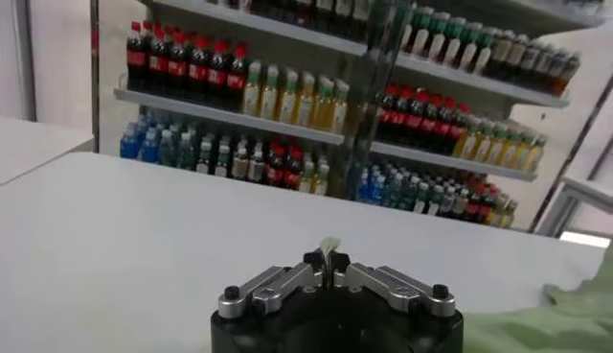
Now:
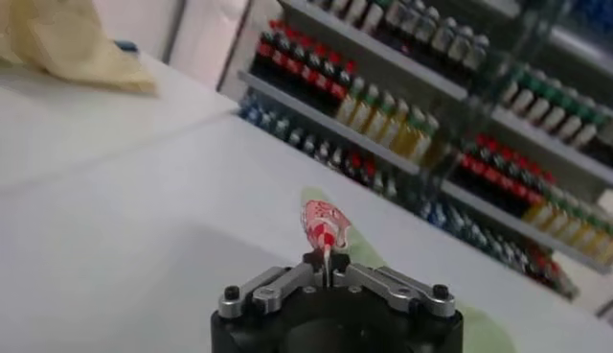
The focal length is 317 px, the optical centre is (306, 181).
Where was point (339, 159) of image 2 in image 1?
[261, 154]
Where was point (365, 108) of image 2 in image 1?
[270, 92]
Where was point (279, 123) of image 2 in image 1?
[183, 135]
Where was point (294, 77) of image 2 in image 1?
[181, 80]
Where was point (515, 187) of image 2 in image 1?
[438, 126]
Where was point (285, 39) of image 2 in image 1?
[158, 40]
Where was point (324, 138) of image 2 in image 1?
[240, 135]
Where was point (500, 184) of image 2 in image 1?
[423, 128]
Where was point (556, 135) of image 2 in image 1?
[458, 66]
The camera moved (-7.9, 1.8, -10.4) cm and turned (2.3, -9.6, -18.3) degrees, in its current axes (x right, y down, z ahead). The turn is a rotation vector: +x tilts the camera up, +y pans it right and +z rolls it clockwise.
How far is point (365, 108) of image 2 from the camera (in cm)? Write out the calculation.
In image 1: (270, 92)
Lens distortion: small
Corrected for the turn = (270, 92) rotated by (-2.3, 9.6, 18.3) degrees = (350, 107)
Shift in x = 350 - 365 = -15 px
Pixels from centre = 350 - 306 = 44 px
Depth = (focal length * move right - pixels from centre * move ahead) / shift = (317 * (-7.9) - 44 * (-10.4)) / (-15) = (-2504.3 - (-457.6)) / (-15) = -2046.7 / (-15) = 136.4 cm
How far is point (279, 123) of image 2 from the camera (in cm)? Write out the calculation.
In image 1: (183, 135)
Lens distortion: small
Corrected for the turn = (183, 135) rotated by (-2.3, 9.6, 18.3) degrees = (258, 123)
Shift in x = 258 - 279 = -21 px
Pixels from centre = 258 - 306 = -48 px
Depth = (focal length * move right - pixels from centre * move ahead) / shift = (317 * (-7.9) - (-48) * (-10.4)) / (-21) = (-2504.3 - 499.2) / (-21) = -3003.5 / (-21) = 143.0 cm
